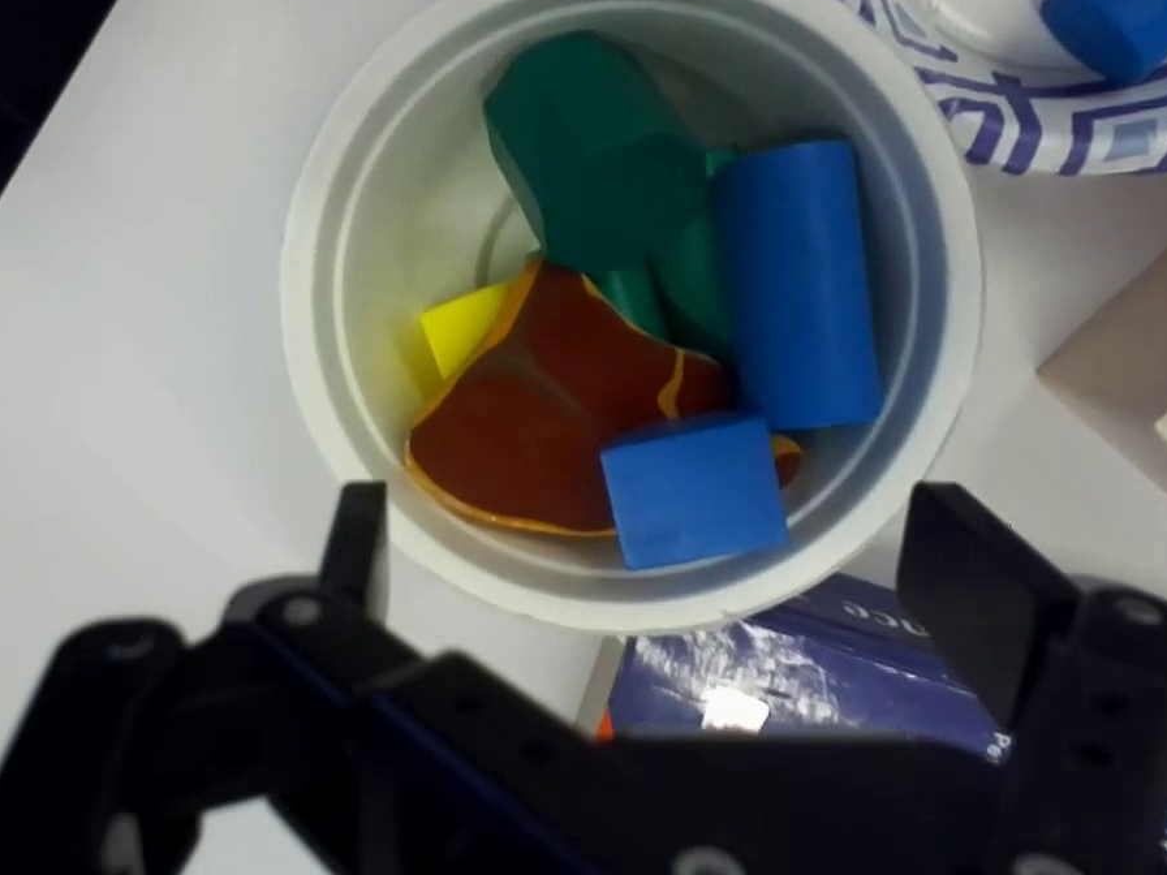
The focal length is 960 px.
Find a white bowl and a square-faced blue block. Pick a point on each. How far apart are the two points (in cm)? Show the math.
White bowl: at (313, 264), depth ≈ 22.1 cm
Square-faced blue block: at (696, 494), depth ≈ 22.3 cm
Gap in the image plane ≈ 10.4 cm
Depth gap = 22.3 - 22.1 = 0.2 cm
Straight-line distance = sqrt(gap in the image plane^2 + depth gap^2) = sqrt(10.4^2 + 0.2^2) = 10.4 cm
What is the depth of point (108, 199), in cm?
28.7
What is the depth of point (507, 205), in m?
0.263
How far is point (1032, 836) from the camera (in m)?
0.073
